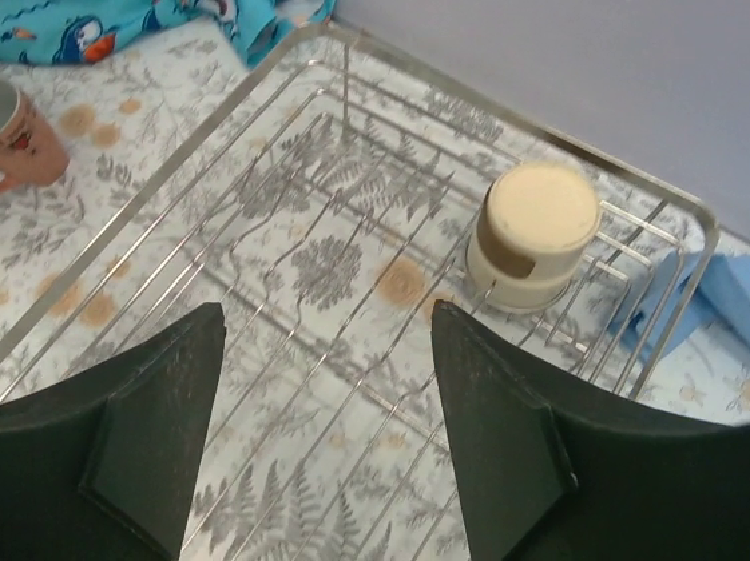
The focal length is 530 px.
To slide the pink mug to the nearest side edge of the photo, which way should it move, left or right? left
From the camera's view, which way, right or left, would the gripper need to slide to meet the pink mug? left
